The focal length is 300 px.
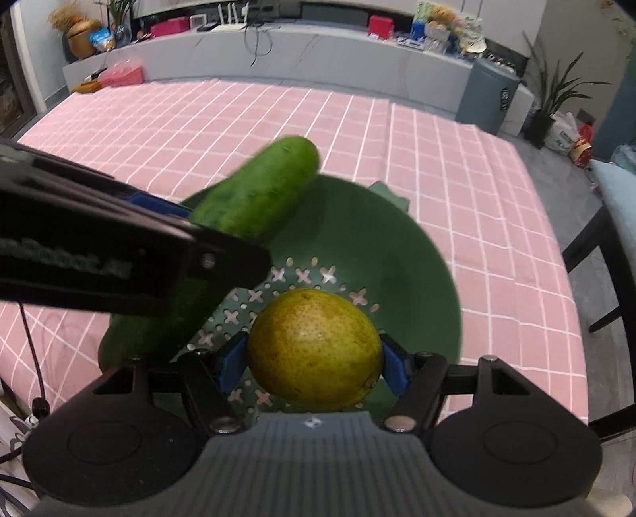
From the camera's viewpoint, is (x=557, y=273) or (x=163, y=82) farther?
(x=163, y=82)

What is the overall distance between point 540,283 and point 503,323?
0.090 metres

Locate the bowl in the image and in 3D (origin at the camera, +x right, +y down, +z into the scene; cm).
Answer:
[398,255], at (5.4, -0.8, 19.3)

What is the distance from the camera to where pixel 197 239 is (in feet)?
0.262

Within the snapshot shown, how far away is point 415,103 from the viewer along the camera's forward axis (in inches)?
54.97

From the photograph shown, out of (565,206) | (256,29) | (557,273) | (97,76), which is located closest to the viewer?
(557,273)

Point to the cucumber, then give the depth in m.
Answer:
(258, 195), 0.124 m

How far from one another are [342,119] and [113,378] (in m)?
0.445

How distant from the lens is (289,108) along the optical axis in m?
0.427

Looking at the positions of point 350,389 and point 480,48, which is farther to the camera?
point 480,48

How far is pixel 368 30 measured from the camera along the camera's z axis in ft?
4.137

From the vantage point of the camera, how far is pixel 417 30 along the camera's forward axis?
121.0 centimetres

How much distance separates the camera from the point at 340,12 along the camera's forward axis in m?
1.346

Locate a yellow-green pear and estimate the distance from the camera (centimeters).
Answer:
(314, 350), 10.5 centimeters

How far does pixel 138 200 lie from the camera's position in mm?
115

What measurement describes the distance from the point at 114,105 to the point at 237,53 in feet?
4.107

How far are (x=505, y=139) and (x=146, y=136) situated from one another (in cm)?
171.2

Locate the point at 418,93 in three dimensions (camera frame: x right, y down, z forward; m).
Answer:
(0.556, -0.948, 1.355)

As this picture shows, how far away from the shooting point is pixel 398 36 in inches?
50.40

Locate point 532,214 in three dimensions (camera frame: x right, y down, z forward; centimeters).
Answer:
(30.1, -7.3, 33.1)
